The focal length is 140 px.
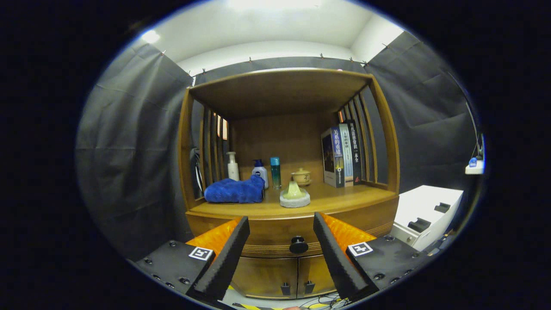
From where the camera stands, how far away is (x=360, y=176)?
445 millimetres

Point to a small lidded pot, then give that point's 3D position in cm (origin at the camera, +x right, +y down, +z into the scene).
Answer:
[301,175], at (8.9, 6.9, 54.9)

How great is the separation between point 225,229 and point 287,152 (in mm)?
545

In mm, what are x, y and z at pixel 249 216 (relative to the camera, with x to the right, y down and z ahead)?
(-64, 140, 282)

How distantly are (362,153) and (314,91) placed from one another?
11.66 inches

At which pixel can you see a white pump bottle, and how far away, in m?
(233,166), 0.560 m

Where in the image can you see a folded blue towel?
(235, 190)

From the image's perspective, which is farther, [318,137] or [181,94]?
[181,94]

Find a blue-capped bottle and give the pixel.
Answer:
(260,172)

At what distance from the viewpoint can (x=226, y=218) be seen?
10.58 inches

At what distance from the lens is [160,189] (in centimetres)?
69.1

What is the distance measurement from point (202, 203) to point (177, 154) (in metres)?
0.848

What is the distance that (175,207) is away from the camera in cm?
78.2

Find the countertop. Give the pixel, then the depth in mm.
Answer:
[345, 199], 328 mm

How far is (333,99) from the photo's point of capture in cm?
46.1

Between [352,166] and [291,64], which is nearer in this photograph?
[352,166]

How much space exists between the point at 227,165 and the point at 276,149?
23.2 cm

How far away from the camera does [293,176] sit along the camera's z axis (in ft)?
1.879

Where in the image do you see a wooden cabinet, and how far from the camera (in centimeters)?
[378, 215], 25.9 centimeters

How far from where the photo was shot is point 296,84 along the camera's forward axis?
1.166 ft

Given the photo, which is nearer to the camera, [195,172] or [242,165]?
[242,165]

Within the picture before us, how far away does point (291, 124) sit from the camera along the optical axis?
63.6 cm

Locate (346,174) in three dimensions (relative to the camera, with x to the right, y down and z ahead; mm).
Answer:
(234, 55, 447)
